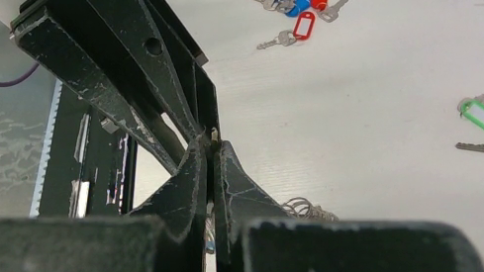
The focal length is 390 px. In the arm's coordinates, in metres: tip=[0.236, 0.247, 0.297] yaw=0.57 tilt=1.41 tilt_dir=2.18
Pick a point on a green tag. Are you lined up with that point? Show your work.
Green tag: pixel (473, 110)
Going straight down, the gripper lands at: (278, 255)
Offset right in the image ≈ 0.221 m
Offset up in the image ≈ 0.137 m
Image right, in the arm's axes = (cos(yaw), sin(yaw)) = (cos(0.57), sin(0.57)) = (0.842, 0.540)
Image up, in the arm's axes = (-sin(yaw), cos(yaw)) = (-0.540, 0.842)
Move = offset right × image right + offset up × image up = 0.221 × (0.842, 0.540) + 0.137 × (-0.540, 0.842) = (0.112, 0.235) m
Goal = tip + move = (0.236, 0.247) + (0.112, 0.235) = (0.348, 0.482) m
Length of the move = √(0.112² + 0.235²) = 0.260 m
Lined up (within 0.02 m)? 0.260 ≥ 0.02, so no
